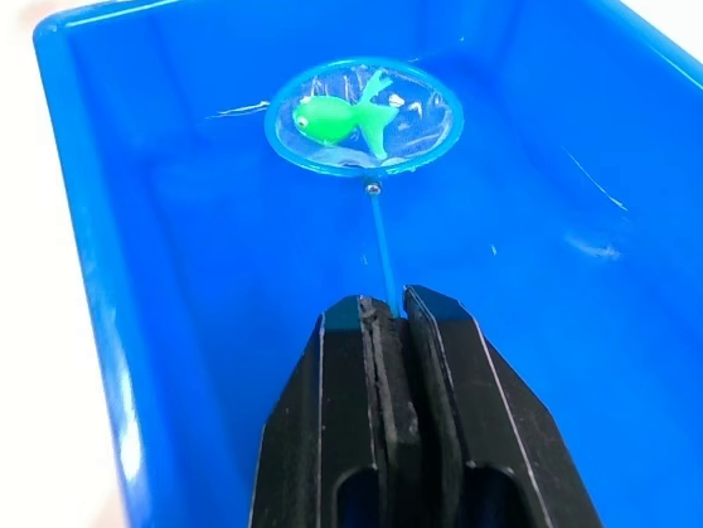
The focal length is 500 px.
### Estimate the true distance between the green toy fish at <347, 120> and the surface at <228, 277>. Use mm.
77 millimeters

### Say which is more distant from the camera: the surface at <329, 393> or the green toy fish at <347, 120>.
the green toy fish at <347, 120>

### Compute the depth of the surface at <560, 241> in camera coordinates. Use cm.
20.2 centimeters

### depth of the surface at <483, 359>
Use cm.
6.7 centimeters

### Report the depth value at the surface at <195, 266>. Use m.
0.198 meters

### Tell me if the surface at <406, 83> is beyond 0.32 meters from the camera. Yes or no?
no

